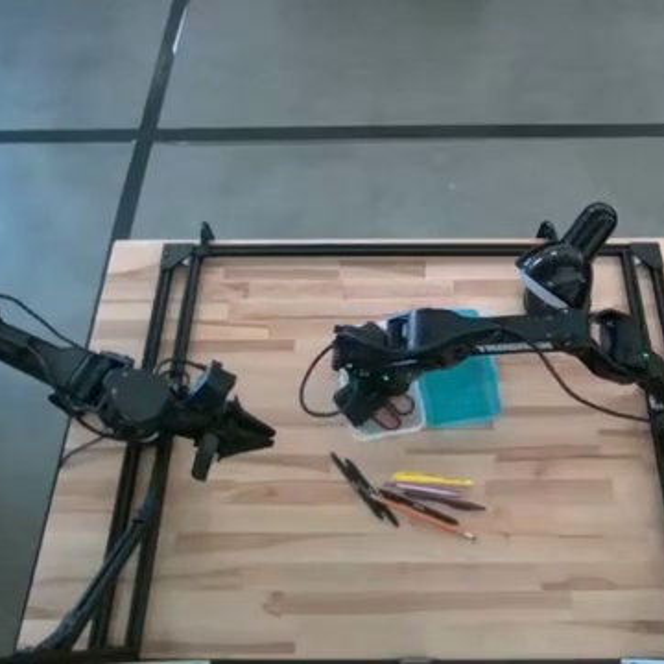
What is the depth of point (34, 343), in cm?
77.7
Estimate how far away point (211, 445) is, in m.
0.732
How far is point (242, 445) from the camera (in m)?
0.814
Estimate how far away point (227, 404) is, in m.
0.854
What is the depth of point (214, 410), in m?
0.837
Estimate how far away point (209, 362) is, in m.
0.813
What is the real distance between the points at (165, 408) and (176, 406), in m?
0.016
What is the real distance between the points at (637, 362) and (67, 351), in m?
0.730
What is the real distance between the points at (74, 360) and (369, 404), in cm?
40.2
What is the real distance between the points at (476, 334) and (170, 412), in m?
0.415
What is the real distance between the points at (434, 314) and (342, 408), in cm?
22.5
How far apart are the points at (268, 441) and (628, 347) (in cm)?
49.6
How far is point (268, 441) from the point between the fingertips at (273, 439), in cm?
1.7
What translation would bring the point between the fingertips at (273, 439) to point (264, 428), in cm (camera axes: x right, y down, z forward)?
-1.3, -1.6, 0.1
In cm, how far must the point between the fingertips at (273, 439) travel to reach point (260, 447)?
2.3
